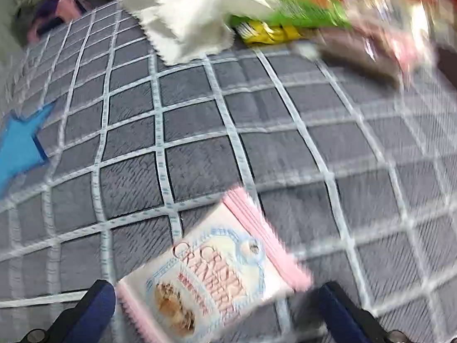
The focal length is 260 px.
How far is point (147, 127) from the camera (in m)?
0.159
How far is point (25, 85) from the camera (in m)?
0.230
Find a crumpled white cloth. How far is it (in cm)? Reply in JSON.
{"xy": [192, 18], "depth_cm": 18.3}
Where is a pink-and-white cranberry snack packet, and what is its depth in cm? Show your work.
Position in the image: (212, 287)
Opposite edges: (176, 242), (237, 322)
Size in pixels = √((237 − 176)² + (322 − 242)²) = 101 px
Real size ≈ 4.9 cm
Distance from the camera = focal length × real size / size in pixels = 260 × 4.9 / 101 = 12.6 cm
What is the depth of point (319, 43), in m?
0.161
